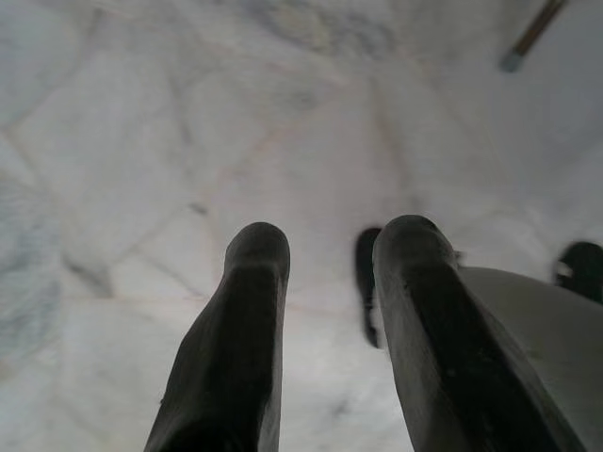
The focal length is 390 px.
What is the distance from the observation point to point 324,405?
0.625 meters

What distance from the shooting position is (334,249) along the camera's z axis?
0.608m

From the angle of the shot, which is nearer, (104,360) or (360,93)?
(360,93)

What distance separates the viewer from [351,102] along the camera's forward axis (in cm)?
59.0

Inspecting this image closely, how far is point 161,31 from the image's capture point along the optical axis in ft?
1.980

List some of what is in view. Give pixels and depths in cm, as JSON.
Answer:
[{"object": "pale marble floor", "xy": [189, 141], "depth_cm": 61.0}]

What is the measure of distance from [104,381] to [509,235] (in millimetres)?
706

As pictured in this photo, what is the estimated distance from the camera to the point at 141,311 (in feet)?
2.084

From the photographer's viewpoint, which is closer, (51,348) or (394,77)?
(394,77)

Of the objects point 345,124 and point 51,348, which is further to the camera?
point 51,348

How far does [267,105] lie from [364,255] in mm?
278

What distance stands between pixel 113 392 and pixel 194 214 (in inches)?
13.42

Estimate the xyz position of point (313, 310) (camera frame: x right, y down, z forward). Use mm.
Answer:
(13, 139, 616)

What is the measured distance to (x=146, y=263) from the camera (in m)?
0.629

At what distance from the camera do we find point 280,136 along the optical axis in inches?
23.61

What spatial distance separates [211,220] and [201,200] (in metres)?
0.037

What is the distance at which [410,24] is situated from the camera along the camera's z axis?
0.579 metres

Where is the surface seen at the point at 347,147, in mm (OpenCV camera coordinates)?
(65, -117, 595)
